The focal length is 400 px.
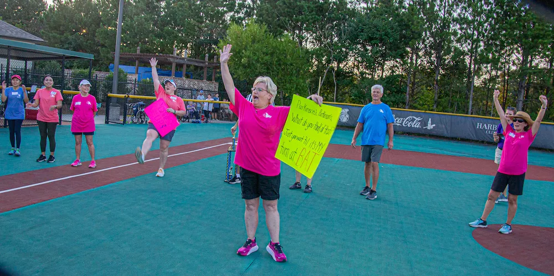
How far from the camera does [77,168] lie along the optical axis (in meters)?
8.27

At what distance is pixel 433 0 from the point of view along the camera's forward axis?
33438 mm

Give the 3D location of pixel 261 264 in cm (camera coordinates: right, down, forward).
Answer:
(-16, 135, 427)

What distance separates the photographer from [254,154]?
4.28 metres

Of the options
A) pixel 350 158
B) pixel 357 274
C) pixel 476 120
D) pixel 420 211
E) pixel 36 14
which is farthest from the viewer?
pixel 36 14

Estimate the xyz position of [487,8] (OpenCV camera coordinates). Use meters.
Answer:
(2.09, -1.28, 3.97)

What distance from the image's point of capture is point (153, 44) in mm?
44688

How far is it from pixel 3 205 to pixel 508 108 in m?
8.18

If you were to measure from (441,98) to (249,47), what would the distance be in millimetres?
20139

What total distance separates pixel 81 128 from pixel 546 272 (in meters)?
8.11

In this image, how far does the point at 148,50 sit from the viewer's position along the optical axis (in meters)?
45.0

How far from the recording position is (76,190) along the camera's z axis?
6551 millimetres

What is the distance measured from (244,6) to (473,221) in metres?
42.6

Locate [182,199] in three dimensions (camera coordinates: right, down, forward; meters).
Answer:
(-1.53, 1.00, 6.48)

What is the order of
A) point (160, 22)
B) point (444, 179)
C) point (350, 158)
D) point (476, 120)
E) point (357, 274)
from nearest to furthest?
point (357, 274), point (444, 179), point (350, 158), point (476, 120), point (160, 22)

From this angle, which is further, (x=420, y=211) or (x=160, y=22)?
(x=160, y=22)

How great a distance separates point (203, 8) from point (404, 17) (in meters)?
20.9

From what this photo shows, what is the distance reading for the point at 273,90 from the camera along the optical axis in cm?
436

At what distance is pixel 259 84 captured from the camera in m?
4.31

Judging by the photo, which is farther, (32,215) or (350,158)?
(350,158)

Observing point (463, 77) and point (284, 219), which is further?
point (463, 77)

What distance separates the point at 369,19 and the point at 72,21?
121 feet

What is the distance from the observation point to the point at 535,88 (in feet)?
109
